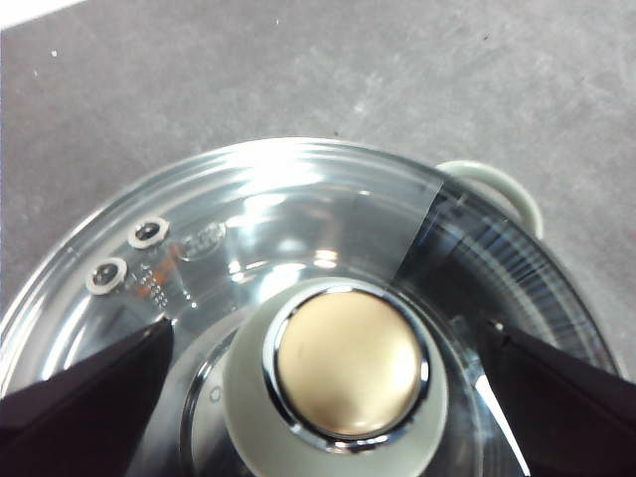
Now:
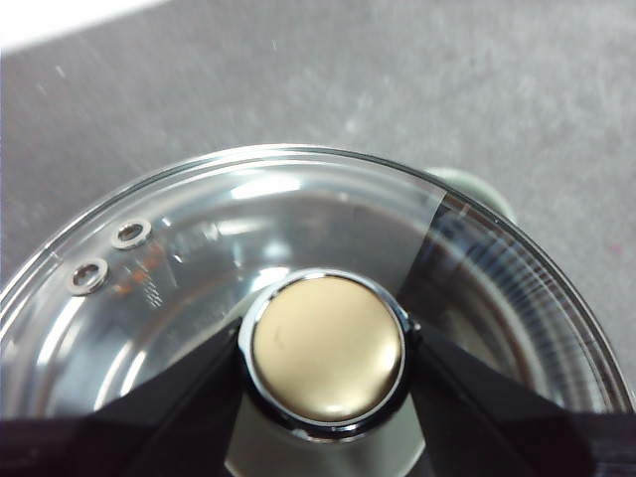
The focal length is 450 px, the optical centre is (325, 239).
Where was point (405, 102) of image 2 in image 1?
[417, 82]
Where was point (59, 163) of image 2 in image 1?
[57, 153]
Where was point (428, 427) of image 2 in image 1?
on the gripper
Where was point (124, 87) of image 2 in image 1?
[122, 70]
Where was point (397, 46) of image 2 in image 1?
[408, 20]
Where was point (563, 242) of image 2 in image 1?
[582, 230]
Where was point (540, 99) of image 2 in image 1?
[557, 77]
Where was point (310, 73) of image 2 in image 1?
[316, 51]
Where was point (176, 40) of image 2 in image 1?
[175, 17]
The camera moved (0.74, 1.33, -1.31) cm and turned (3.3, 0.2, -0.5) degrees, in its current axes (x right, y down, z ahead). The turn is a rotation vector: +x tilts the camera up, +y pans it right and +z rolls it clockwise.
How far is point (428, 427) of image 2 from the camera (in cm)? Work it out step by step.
In image 1: it moves with the camera, so can't triangulate
Depth ~ 10.3 cm
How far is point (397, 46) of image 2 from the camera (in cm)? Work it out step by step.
In image 1: (408, 20)
Lens distortion: small
Corrected for the turn = (408, 20) rotated by (-3.3, -0.2, 0.5) degrees = (406, 52)
Shift in x = 406 - 397 = 9 px, too small to triangulate
Depth ~ 51.5 cm
